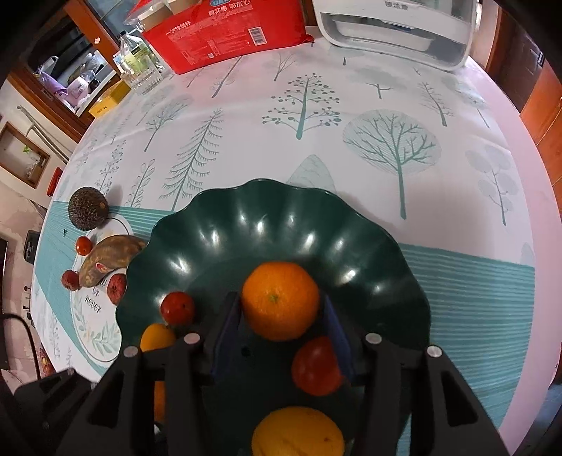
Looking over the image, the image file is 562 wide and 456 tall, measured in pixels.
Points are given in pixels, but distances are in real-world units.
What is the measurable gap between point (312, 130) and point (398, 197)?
102 mm

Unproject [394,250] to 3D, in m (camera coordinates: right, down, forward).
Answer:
(0.066, 0.005, 0.113)

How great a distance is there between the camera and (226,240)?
0.512 ft

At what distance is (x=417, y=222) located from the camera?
0.461ft

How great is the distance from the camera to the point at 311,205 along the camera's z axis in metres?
0.136

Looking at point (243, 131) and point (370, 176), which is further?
point (243, 131)

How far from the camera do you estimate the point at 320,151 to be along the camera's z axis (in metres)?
0.176

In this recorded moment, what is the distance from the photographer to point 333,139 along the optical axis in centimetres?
17.8

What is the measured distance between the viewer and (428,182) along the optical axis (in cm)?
14.6

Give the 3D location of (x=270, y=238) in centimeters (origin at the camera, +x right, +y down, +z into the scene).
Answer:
(-0.7, -0.2, 14.8)

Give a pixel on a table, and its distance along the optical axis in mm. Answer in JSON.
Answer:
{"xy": [351, 116], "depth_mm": 182}

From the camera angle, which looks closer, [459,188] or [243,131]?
[459,188]

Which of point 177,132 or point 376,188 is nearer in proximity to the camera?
point 376,188

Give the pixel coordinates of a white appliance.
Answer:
[393,27]

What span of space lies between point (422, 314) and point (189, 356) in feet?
0.390

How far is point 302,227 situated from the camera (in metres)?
0.140

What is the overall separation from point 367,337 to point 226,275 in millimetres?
107

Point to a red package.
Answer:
[224, 31]

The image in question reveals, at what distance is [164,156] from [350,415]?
1.046 ft

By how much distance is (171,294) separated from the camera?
0.455 ft

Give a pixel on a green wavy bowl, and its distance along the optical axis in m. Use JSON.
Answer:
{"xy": [210, 245], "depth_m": 0.158}
